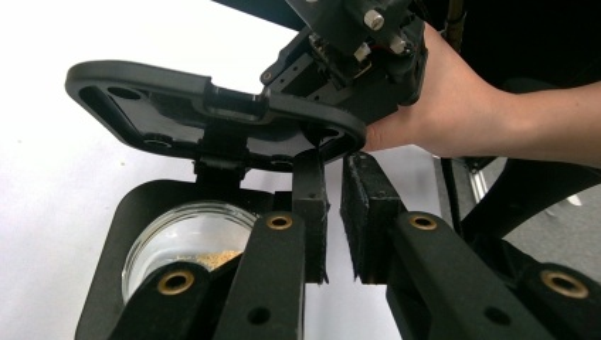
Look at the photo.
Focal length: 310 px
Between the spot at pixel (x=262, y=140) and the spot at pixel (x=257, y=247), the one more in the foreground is the spot at pixel (x=257, y=247).
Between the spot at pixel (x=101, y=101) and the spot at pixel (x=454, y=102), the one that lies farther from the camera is the spot at pixel (x=454, y=102).
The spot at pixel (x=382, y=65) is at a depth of 14 centimetres.
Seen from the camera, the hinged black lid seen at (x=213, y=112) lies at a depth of 8 centimetres.
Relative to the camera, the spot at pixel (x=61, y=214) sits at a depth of 18 centimetres.
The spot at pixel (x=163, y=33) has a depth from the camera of 30 centimetres.
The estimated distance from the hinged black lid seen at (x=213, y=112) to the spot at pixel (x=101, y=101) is 3 centimetres.
